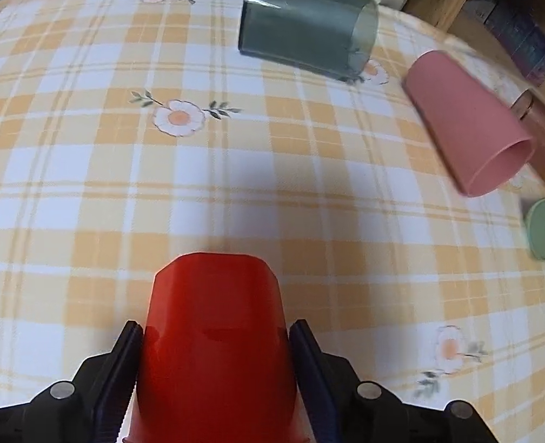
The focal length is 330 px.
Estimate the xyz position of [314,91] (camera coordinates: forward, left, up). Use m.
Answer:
(0.230, -0.033, 0.094)

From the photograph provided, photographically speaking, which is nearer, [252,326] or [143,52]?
[252,326]

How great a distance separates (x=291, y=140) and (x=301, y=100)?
0.131ft

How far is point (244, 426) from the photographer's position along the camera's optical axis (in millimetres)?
77

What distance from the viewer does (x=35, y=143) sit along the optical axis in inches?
6.31

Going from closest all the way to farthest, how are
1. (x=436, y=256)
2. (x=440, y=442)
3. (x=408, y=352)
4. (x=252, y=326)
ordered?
(x=440, y=442), (x=252, y=326), (x=408, y=352), (x=436, y=256)

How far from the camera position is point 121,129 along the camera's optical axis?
7.01 inches

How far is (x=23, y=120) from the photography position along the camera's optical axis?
0.165 m

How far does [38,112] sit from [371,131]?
229 millimetres

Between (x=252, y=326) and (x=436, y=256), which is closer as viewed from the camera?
(x=252, y=326)

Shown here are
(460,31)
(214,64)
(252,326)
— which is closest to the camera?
(252,326)

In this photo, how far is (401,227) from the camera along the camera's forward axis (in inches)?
7.80

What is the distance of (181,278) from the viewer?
102mm

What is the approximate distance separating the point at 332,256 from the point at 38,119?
0.653ft

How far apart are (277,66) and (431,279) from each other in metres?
0.182

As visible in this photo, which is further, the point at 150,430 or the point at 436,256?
the point at 436,256

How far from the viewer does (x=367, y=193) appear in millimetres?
202

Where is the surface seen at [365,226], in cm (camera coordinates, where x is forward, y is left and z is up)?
(19.1, -5.5, -0.2)

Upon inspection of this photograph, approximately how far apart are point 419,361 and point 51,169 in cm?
23.7

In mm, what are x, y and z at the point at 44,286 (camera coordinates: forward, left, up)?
(131, 109, -31)

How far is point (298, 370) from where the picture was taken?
9.7 centimetres

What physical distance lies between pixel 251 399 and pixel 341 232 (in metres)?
0.119

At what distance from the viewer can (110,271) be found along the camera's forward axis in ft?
0.471
